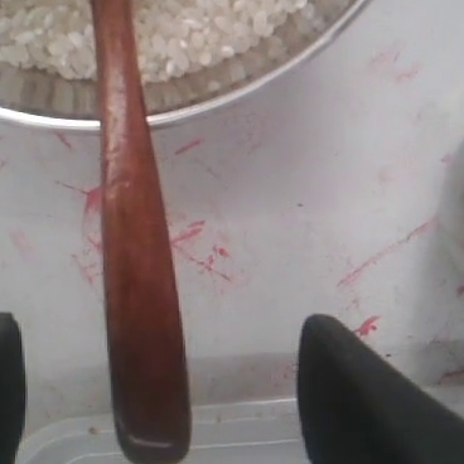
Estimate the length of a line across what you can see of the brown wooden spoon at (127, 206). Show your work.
True span ≈ 1.2 cm
Edge pixels: (101, 209), (162, 204)
Span in pixels = √((162 - 101)² + (209 - 204)²) = 61 px
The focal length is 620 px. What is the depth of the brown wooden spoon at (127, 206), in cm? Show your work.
Distance = focal length × true span / span in pixels = 620 × 1.2 / 61 = 12.2 cm
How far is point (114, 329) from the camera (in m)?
0.117
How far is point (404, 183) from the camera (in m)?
0.198
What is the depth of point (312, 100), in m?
0.194
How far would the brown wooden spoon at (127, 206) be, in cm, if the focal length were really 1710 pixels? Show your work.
Distance = focal length × true span / span in pixels = 1710 × 1.2 / 61 = 33.6 cm
